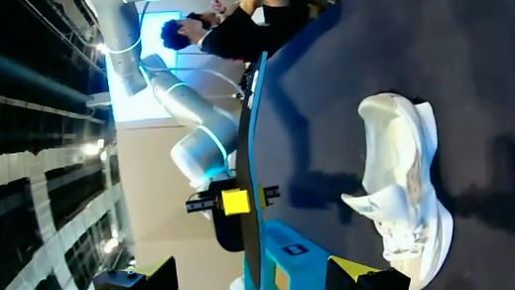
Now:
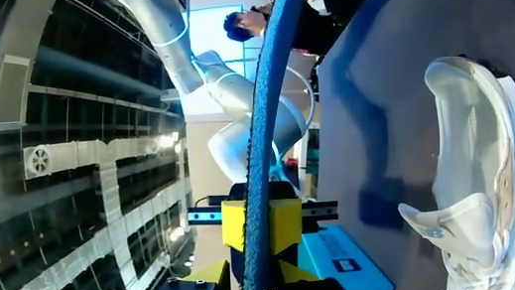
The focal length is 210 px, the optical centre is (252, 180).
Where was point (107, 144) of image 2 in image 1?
[36, 155]
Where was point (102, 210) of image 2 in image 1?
[37, 227]
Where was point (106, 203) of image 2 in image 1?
[40, 219]
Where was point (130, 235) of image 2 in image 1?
[66, 252]
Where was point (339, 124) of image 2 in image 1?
[270, 130]
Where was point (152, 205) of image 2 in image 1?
[83, 217]
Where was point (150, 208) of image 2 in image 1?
[82, 221]
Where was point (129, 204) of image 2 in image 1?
[61, 218]
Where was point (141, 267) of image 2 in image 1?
[82, 285]
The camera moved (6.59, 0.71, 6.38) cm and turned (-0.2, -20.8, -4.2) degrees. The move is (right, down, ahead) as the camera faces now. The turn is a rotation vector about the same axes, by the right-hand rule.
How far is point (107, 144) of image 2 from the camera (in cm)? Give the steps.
In image 1: (36, 155)
Lens distortion: too large to triangulate
Depth ≈ 429.4 cm
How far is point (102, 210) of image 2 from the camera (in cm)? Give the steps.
In image 1: (37, 227)
Lens distortion: too large to triangulate
Depth ≈ 414.6 cm
